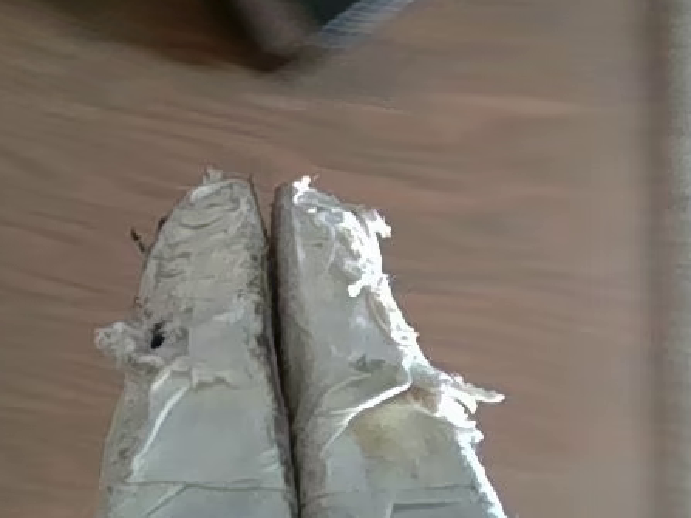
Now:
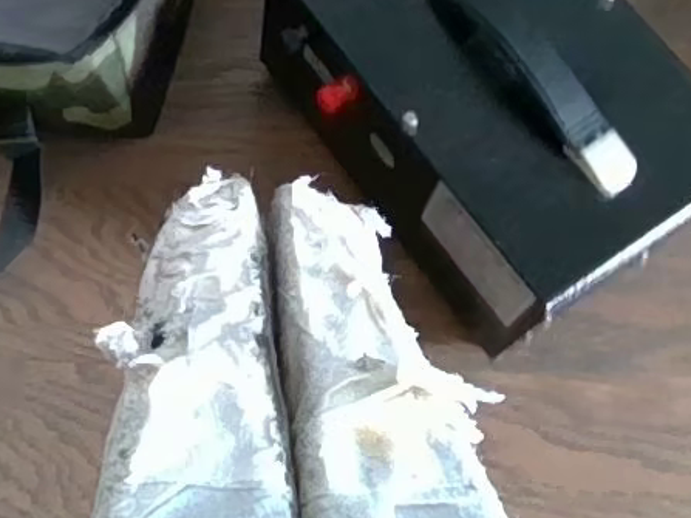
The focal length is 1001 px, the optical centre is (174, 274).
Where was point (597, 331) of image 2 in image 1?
[370, 52]
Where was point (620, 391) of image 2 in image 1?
[385, 112]
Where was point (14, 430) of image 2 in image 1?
out of view
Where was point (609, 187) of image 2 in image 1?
out of view
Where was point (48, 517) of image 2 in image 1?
out of view
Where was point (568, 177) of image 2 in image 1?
out of view
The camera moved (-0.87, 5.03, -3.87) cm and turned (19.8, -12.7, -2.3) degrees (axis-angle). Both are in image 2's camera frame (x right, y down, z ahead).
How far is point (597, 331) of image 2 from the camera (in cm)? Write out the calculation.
Match in image 1: (370, 52)
Lens distortion: small
With the camera's turn undone = (370, 52) rotated by (-19.8, 12.7, 2.3) degrees = (614, 413)
Disparity in y = 413 − 331 = 82 px
Pixels from centre = 413 − 274 = 139 px
Depth = (focal length × move down − pixels from centre × move ahead) / disparity = (1001 × 5.03 − 139 × (-3.87)) / 82 = (5035.03 − (-537.93)) / 82 = 5572.96 / 82 = 68.0 cm
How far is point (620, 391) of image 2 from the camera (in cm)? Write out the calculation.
Match in image 1: (385, 112)
Lens distortion: small
With the camera's turn undone = (385, 112) rotated by (-19.8, 12.7, 2.3) degrees = (636, 478)
Disparity in y = 478 − 391 = 87 px
Pixels from centre = 478 − 274 = 204 px
Depth = (focal length × move down − pixels from centre × move ahead) / disparity = (1001 × 5.03 − 204 × (-3.87)) / 87 = (5035.03 − (-789.48)) / 87 = 5824.51 / 87 = 66.9 cm
